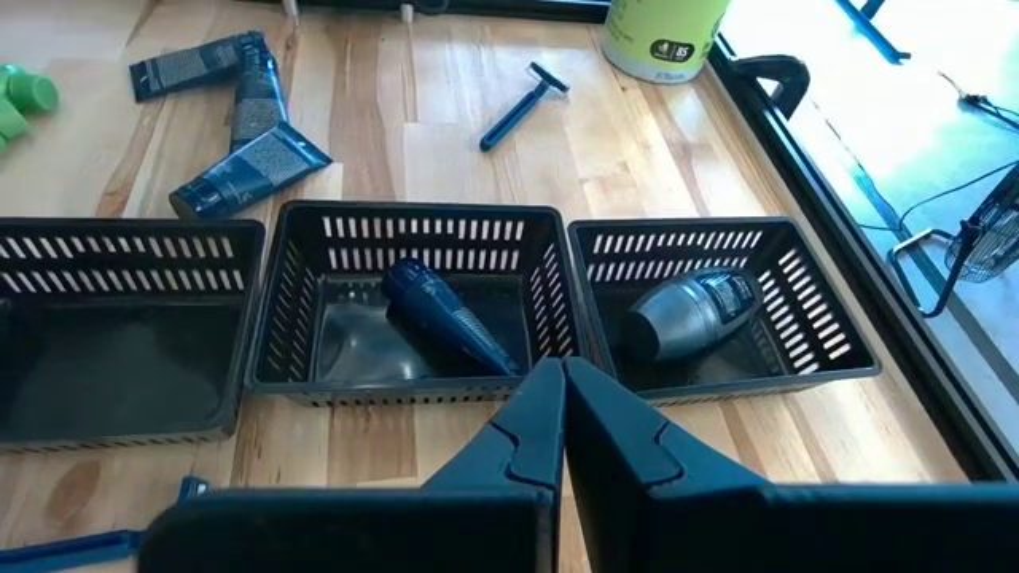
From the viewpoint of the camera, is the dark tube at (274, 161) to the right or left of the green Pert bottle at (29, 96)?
Right
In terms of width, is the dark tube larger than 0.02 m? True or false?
True
